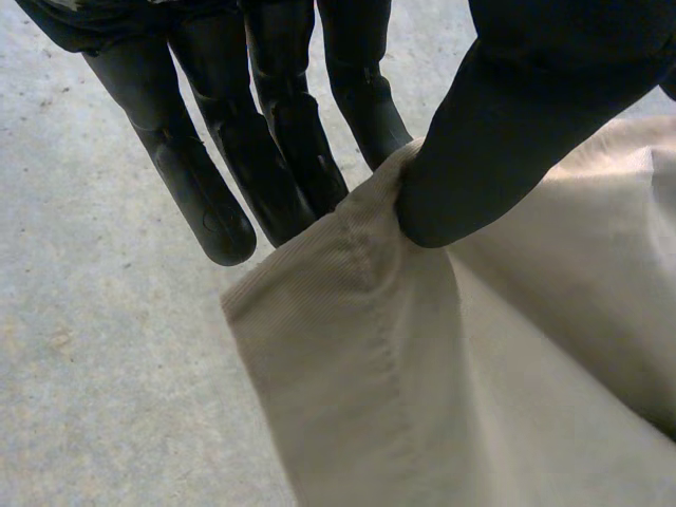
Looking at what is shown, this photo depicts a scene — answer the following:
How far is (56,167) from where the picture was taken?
64.4 centimetres

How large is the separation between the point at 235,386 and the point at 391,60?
0.810m

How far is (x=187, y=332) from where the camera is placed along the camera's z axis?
69.0cm

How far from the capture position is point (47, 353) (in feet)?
1.968

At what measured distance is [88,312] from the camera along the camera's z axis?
0.631 m

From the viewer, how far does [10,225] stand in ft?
1.985

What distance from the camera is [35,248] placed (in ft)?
2.015

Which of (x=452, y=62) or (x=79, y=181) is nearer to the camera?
(x=79, y=181)

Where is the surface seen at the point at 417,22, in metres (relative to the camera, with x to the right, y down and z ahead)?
(0.201, -0.600, 1.052)

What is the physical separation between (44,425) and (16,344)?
122mm

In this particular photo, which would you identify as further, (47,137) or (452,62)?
(452,62)

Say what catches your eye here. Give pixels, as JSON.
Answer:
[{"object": "cloth", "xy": [474, 370]}]

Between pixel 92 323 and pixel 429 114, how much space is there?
0.846 meters

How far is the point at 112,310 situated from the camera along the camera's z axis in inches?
25.44

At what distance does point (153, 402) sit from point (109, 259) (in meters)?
0.238

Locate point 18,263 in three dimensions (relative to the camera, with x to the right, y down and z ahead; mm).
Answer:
(-470, 10, 602)

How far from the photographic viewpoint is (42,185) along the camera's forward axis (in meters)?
0.631
